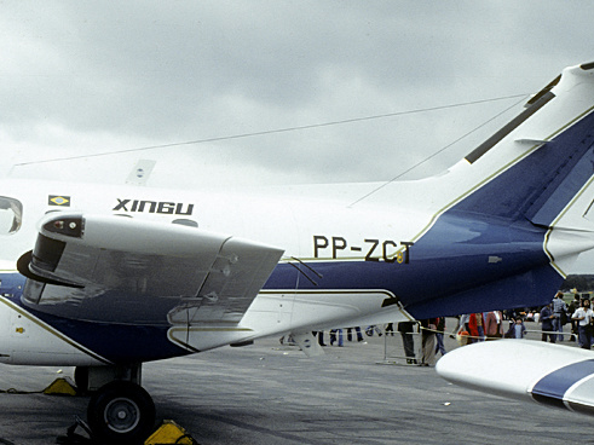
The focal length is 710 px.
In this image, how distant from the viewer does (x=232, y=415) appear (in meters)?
9.83

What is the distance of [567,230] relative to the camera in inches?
421

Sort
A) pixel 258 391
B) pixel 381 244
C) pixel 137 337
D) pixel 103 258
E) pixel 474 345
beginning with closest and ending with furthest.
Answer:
1. pixel 474 345
2. pixel 103 258
3. pixel 137 337
4. pixel 381 244
5. pixel 258 391

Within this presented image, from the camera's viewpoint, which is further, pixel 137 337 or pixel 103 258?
pixel 137 337

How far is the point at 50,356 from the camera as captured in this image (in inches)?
318

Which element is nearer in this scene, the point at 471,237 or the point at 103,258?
the point at 103,258

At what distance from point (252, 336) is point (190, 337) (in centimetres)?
85

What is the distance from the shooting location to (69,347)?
26.6ft

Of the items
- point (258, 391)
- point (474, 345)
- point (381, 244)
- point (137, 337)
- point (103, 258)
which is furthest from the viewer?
point (258, 391)

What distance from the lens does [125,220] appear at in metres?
5.94

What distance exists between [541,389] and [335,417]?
281 inches

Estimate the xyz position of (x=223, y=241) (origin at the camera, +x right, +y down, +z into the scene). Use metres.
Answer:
(-0.67, 0.17, 6.36)

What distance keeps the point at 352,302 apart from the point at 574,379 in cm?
658

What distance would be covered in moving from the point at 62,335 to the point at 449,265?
17.2 ft

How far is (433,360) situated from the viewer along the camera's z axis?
19436 mm

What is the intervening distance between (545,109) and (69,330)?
7.31 metres

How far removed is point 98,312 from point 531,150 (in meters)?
6.56

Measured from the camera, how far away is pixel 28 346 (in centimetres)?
794

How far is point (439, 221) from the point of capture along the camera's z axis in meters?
10.3

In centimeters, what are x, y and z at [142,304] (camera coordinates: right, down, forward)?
(-171, 90, 768)

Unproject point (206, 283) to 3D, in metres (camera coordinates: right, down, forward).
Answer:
(-0.96, 0.64, 7.38)

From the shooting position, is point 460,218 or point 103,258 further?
point 460,218

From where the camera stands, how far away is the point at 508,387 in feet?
10.5
